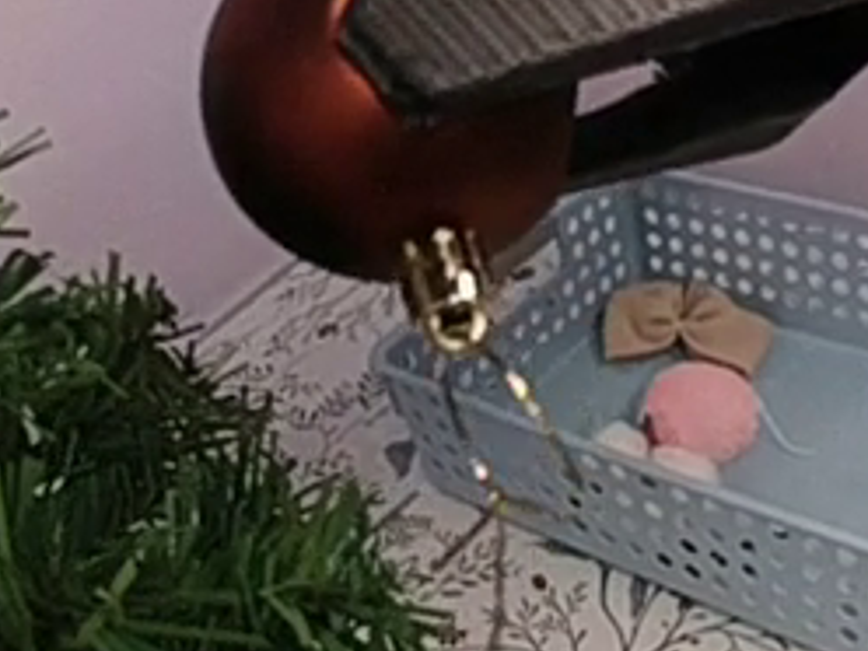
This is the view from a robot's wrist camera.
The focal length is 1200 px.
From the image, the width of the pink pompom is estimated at 2 in.
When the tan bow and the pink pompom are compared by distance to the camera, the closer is the pink pompom.
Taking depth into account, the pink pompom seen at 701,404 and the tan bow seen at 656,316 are 4 in apart.
